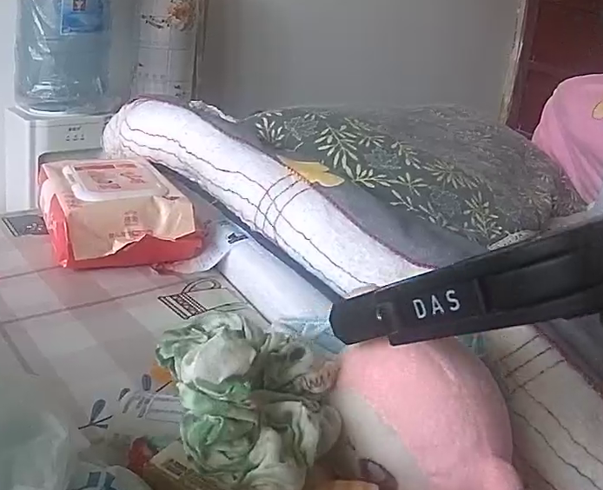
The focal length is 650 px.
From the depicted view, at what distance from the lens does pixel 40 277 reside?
1.590 ft

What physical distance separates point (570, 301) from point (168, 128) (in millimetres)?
517

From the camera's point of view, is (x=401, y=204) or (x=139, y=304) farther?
(x=401, y=204)

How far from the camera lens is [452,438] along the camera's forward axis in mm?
246

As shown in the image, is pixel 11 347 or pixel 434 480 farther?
pixel 11 347

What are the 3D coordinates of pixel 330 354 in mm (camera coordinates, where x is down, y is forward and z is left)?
(48, 286, -13)

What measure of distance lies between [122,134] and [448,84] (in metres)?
2.277

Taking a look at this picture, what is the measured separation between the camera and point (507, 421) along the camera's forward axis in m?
0.262

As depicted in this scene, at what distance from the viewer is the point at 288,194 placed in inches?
19.81

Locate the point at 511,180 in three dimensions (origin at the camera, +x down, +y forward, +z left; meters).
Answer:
(-0.081, 0.719, -0.240)

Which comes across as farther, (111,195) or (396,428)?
(111,195)

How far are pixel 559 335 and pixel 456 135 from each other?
1.472ft

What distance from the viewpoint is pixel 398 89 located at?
8.420 ft

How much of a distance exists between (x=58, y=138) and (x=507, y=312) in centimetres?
164.8

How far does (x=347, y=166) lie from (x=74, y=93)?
1.247 meters

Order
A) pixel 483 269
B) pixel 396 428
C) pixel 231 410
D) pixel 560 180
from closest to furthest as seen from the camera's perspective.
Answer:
pixel 483 269 < pixel 231 410 < pixel 396 428 < pixel 560 180

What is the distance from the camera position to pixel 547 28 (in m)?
2.695

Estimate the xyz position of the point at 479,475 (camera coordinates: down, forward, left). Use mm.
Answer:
(89, 243, -74)

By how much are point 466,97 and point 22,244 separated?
101.07 inches

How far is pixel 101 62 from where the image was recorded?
1648 millimetres

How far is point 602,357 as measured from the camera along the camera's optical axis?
0.374 m

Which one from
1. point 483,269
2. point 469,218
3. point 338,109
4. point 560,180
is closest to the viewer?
point 483,269

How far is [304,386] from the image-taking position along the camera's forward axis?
0.266 metres
